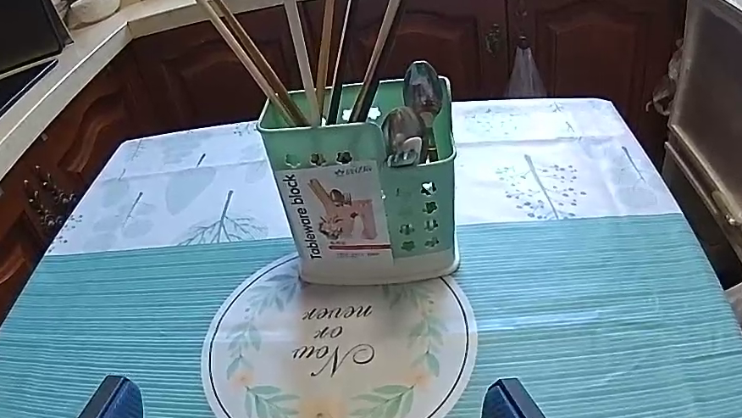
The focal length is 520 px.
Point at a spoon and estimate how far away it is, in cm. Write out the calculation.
Location: (404, 131)
Edge pixels: (400, 107), (407, 166)
Size in pixels = √((407 - 400)² + (166 - 107)²) = 59 px
Physical size ≈ 4.3 cm
Depth = focal length × physical size / size in pixels = 520 × 4.3 / 59 = 37.9 cm
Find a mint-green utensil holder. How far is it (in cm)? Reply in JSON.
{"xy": [366, 220], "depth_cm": 39.1}
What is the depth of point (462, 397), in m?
0.330
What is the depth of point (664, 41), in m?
0.836
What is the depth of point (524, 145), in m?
0.522
